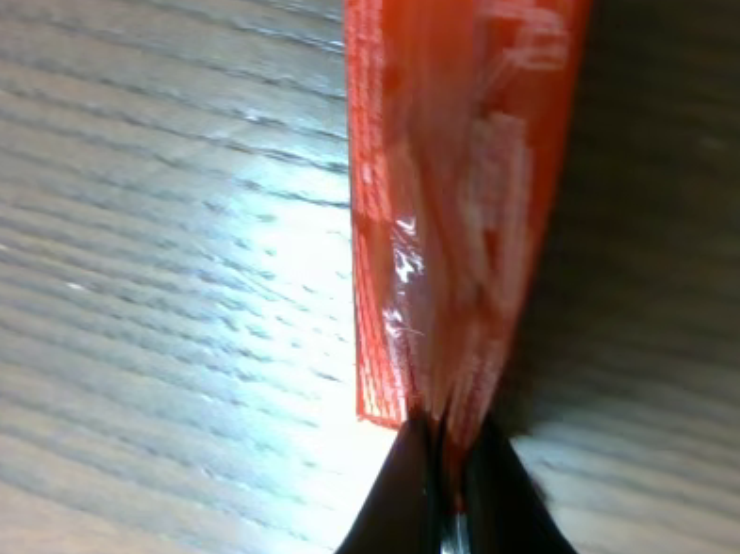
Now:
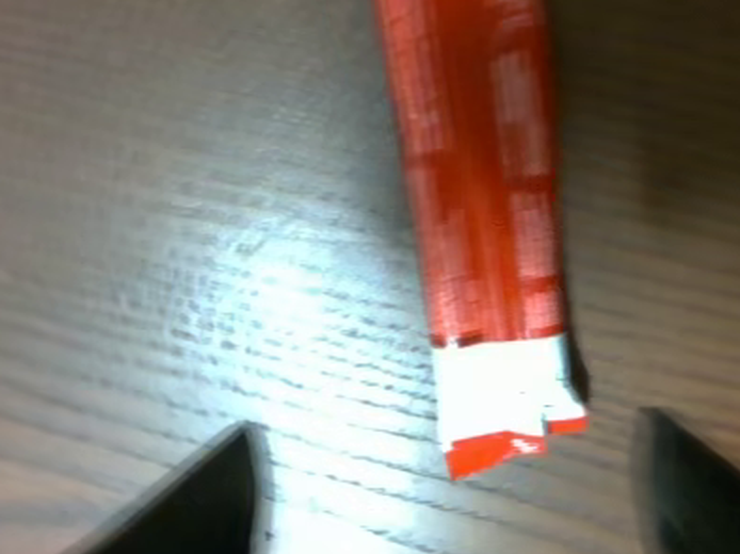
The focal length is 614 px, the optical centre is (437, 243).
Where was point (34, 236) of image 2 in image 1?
[114, 232]
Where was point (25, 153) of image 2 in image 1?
[97, 112]
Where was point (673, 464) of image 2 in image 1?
on the gripper
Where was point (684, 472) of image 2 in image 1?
on the gripper
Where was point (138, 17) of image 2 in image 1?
out of view
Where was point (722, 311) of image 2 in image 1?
out of view
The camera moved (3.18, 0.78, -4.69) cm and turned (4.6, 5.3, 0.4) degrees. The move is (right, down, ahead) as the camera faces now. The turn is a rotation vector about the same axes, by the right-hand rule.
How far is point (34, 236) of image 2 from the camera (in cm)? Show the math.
In image 1: (114, 232)
Lens distortion: small
With the camera's turn undone = (114, 232) rotated by (-4.6, -5.3, -0.4) degrees = (37, 285)
Parallax in y = 285 − 236 = 49 px
Pixels from centre = 285 − 243 = 42 px
Depth = (focal length × move down − pixels from centre × move ahead) ÷ parallax = (614 × 0.78 − 42 × (-4.69)) ÷ 49 = (478.92 − (-196.98)) ÷ 49 = 675.9 ÷ 49 = 13.8 cm
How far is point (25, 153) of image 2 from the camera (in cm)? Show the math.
In image 1: (97, 112)
Lens distortion: small
With the camera's turn undone = (97, 112) rotated by (-4.6, -5.3, -0.4) degrees = (23, 159)
Parallax in y = 159 − 153 = 6 px, too small to triangulate
Depth ≈ 13.1 cm
